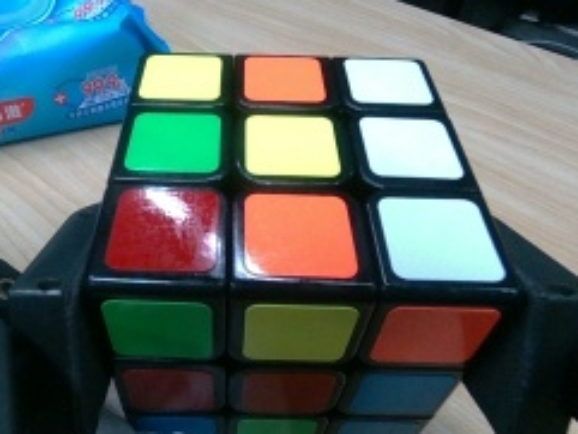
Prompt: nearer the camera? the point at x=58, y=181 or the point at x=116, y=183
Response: the point at x=116, y=183

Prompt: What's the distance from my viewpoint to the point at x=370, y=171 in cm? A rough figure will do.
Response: 9 cm

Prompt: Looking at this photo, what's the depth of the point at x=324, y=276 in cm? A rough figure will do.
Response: 7 cm

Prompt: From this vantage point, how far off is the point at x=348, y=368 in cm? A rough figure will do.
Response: 8 cm

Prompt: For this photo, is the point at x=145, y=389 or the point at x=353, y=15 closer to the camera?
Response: the point at x=145, y=389

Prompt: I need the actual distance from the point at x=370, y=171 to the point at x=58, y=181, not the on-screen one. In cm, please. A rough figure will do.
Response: 21 cm

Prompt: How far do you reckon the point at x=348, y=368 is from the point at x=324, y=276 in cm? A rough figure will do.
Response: 2 cm

